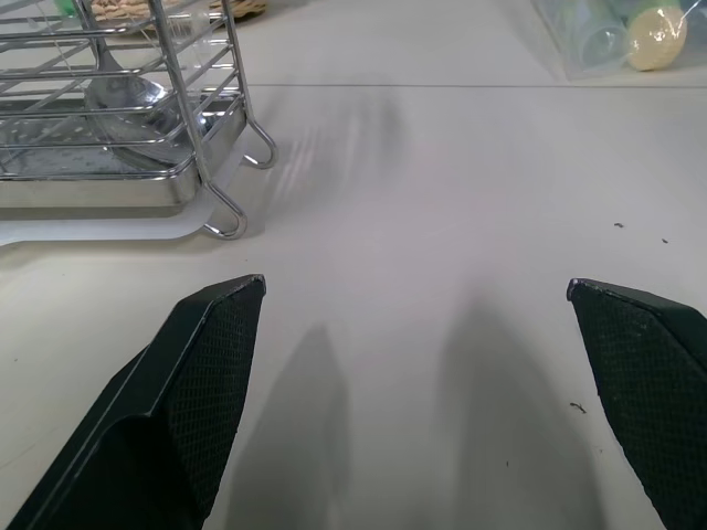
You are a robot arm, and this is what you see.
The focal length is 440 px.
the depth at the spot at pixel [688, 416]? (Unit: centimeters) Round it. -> 6
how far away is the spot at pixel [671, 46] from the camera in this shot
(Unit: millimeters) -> 273
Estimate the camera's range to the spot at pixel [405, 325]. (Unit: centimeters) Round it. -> 13
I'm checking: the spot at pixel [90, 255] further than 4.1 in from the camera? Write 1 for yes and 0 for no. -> 1
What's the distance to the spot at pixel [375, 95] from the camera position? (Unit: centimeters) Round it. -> 28
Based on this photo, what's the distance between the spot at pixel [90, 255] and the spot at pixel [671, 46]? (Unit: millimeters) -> 349
